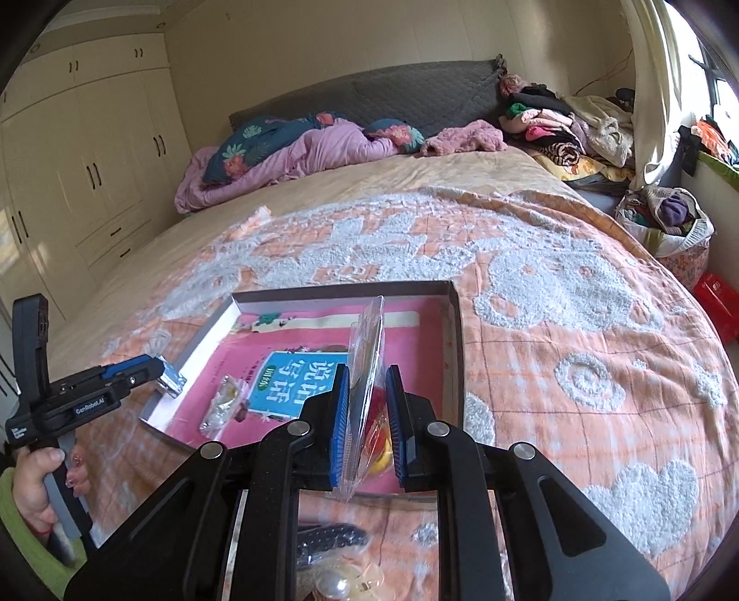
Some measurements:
Input: Is it the case that point (433,391) is closer to the camera than point (459,242)? Reply YES or NO.
Output: YES
Input: Is it the case that the orange quilt near (578,324) is closer to the camera than point (455,90)? Reply YES or NO.
Output: YES
Input: Is it the case that point (208,289) is closer to the camera than point (145,444)? Reply YES or NO.
Output: NO
Input: Give me the direct distance from the orange quilt near (578,324) to point (208,289). Tell me briefly.
Output: approx 59.1 cm
